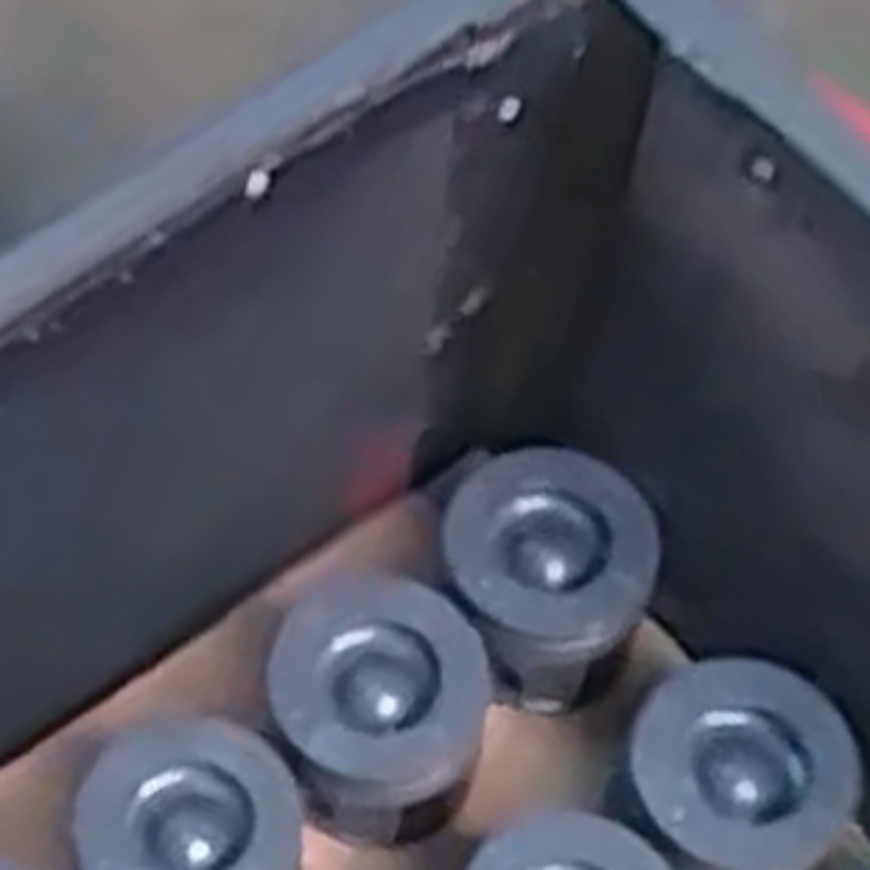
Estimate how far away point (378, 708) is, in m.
0.85
